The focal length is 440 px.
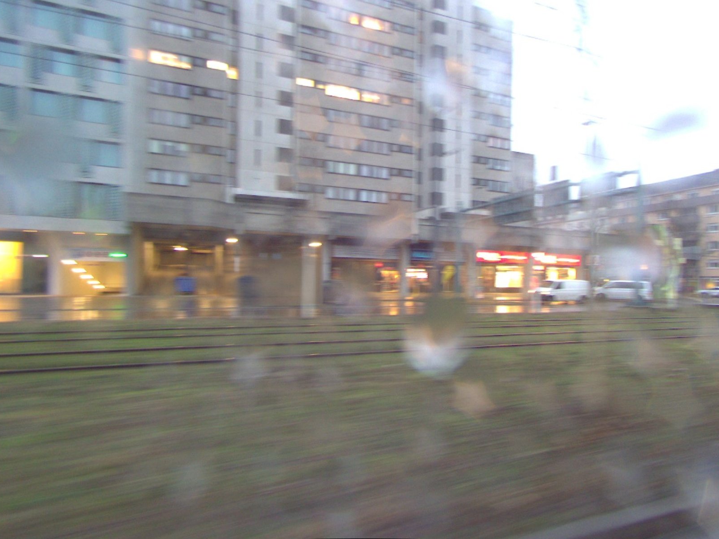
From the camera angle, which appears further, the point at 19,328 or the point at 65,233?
the point at 65,233

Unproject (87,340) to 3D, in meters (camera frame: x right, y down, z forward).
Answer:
(-5.01, 1.25, 8.22)

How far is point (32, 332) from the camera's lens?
9134mm

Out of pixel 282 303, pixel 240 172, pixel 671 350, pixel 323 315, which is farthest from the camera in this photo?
pixel 240 172

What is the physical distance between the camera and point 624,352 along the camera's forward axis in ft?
26.8

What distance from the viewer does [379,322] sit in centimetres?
1222

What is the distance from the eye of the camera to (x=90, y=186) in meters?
32.3

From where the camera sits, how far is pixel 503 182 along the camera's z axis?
5922 cm

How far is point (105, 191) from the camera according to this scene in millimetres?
30805

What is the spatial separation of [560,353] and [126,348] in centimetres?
768

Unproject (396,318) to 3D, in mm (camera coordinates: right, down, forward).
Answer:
(1137, 1471, 13725)

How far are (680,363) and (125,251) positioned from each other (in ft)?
112

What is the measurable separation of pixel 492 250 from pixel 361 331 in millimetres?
27172

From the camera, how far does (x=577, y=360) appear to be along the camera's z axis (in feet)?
24.5

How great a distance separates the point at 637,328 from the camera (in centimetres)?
1189

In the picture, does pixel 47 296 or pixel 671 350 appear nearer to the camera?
pixel 671 350

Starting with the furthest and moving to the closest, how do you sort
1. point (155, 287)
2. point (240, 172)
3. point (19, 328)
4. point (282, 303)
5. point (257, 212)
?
point (240, 172) → point (155, 287) → point (257, 212) → point (282, 303) → point (19, 328)

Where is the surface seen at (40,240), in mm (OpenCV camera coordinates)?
(-22036, -1898, 30959)

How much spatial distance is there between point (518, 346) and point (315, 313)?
319 inches

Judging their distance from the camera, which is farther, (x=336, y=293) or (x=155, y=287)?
(x=155, y=287)

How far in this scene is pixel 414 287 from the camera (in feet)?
129

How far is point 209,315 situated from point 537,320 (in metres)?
10.4

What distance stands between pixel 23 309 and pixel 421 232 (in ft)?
98.5
